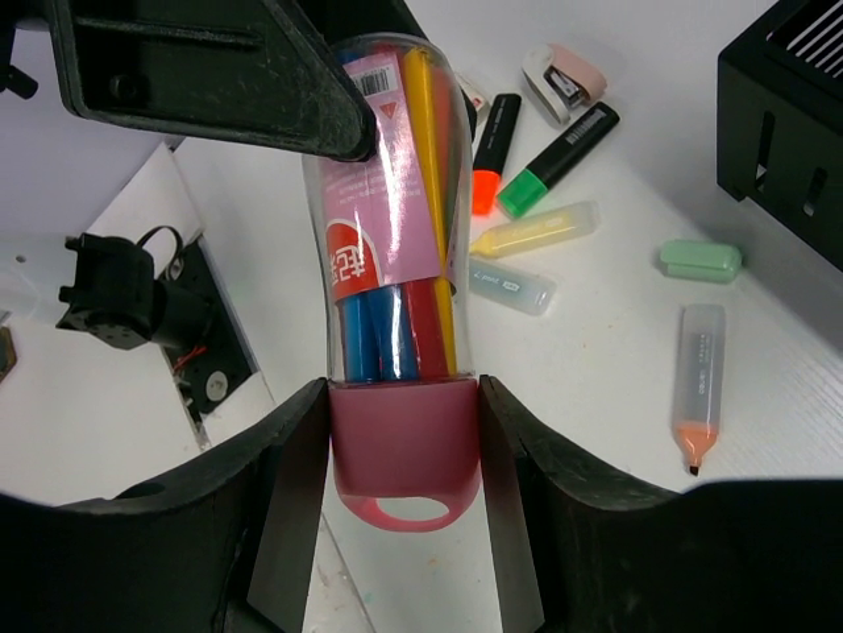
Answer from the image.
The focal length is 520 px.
Measured from the camera, the green cap located at (524, 190) is 39.3 centimeters away.
Between the orange cap located at (488, 181) and the pale green highlighter located at (689, 260), the one that lies farther from the camera is the orange cap.
To fit around the green cap located at (524, 190), the fingers should spread 3.4 centimeters.
The pale green highlighter located at (689, 260) is roughly 2.4 centimeters across.
The segment joining the green cap located at (524, 190) and the pale green highlighter located at (689, 260) has a length of 12.8 centimeters.
